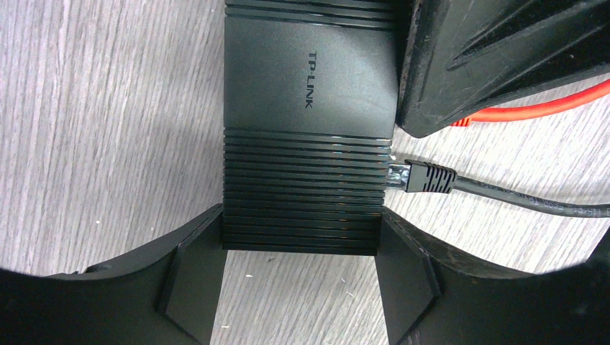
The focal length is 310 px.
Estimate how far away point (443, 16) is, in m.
0.080
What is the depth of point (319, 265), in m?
0.163
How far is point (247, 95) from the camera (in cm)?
11.2
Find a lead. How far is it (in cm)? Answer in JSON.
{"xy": [533, 203], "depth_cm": 15.4}
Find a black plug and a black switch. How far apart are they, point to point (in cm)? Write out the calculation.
Black plug: pixel (425, 177), depth: about 13.6 cm
Black switch: pixel (309, 144), depth: about 11.7 cm
Difference across the image: about 5.3 cm
Depth difference = 13.6 - 11.7 = 1.9 cm
Distance = sqrt(difference across the image^2 + depth difference^2) = sqrt(5.3^2 + 1.9^2) = 5.6 cm
